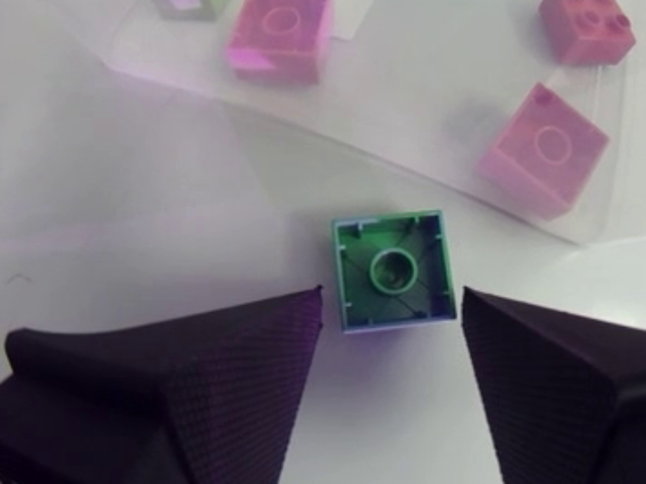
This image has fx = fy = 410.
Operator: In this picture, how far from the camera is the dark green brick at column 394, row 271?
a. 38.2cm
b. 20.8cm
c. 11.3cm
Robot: c. 11.3cm
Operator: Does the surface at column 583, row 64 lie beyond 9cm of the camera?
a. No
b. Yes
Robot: b. Yes
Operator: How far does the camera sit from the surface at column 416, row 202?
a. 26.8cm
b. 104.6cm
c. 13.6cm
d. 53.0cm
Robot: c. 13.6cm
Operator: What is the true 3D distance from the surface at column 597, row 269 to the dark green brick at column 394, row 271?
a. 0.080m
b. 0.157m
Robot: a. 0.080m
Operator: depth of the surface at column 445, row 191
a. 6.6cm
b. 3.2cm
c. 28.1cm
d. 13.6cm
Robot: d. 13.6cm
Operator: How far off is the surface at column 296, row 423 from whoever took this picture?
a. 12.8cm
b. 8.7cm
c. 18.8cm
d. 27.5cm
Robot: a. 12.8cm
